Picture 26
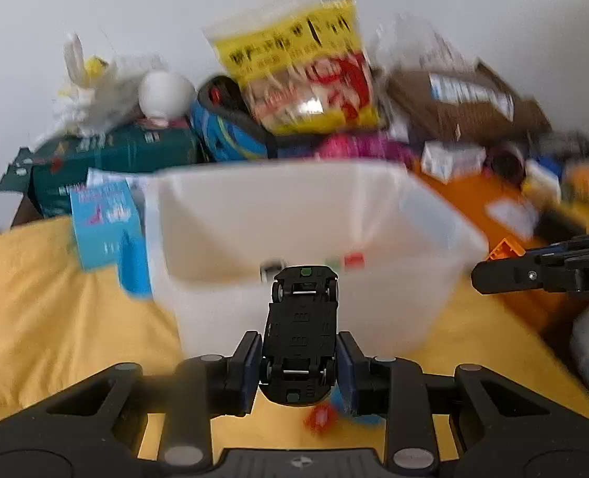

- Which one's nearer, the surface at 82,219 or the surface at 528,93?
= surface at 82,219
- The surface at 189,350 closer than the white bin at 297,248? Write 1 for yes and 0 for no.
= 1
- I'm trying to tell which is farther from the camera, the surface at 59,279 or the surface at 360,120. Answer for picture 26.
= surface at 360,120
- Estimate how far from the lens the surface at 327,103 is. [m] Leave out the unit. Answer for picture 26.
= 0.606
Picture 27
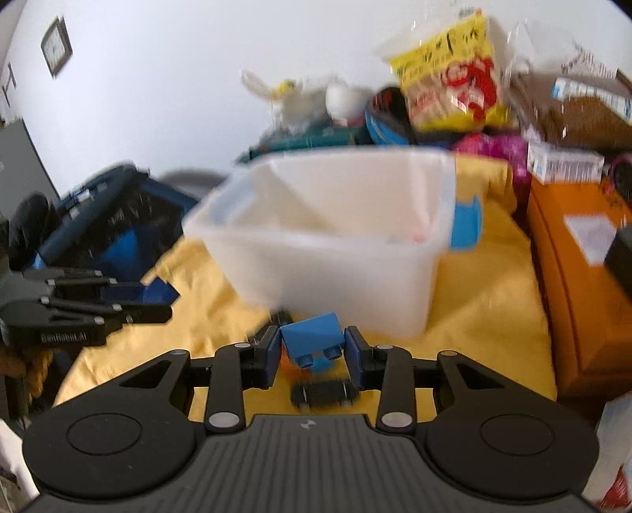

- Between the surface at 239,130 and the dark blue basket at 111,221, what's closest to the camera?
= dark blue basket at 111,221
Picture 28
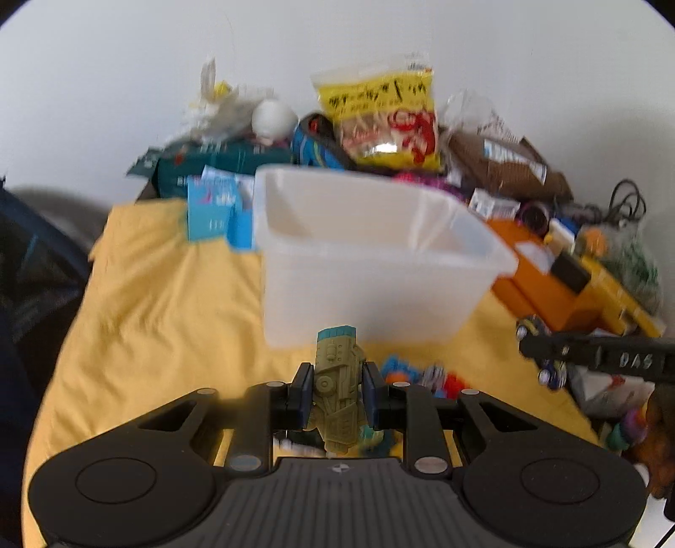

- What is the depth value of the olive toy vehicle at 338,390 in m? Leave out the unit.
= 0.137
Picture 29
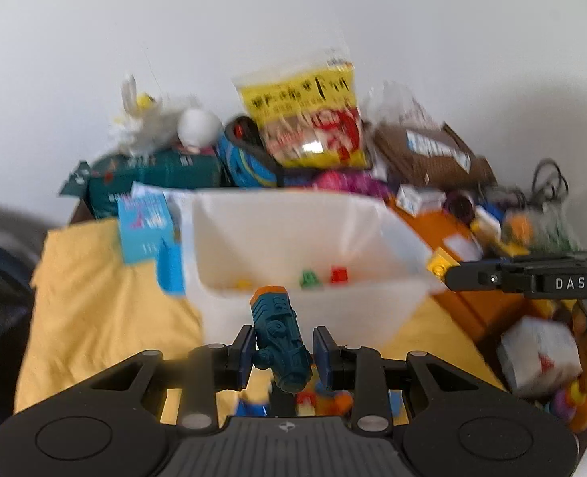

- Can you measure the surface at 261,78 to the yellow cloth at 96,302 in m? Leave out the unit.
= 0.573
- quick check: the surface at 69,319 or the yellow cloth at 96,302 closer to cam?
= surface at 69,319
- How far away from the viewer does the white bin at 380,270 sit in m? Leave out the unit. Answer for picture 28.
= 0.269
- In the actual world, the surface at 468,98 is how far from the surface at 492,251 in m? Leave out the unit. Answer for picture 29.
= 0.532
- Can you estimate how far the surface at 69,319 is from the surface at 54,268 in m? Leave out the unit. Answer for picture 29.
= 0.108
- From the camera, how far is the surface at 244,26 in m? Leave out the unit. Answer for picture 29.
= 0.548
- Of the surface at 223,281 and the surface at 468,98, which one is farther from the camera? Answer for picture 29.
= surface at 468,98
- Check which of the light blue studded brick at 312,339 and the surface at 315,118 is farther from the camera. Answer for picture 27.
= surface at 315,118
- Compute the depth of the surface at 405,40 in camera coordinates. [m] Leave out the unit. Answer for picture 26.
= 0.669
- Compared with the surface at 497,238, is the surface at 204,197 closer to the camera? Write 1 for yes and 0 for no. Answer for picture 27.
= 0
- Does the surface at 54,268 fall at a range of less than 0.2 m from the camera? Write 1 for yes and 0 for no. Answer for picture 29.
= 0
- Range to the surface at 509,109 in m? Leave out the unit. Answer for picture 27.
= 0.368
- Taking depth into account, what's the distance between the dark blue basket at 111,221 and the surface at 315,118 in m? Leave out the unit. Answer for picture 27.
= 0.578
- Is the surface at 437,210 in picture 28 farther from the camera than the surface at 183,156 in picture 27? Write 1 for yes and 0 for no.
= 0
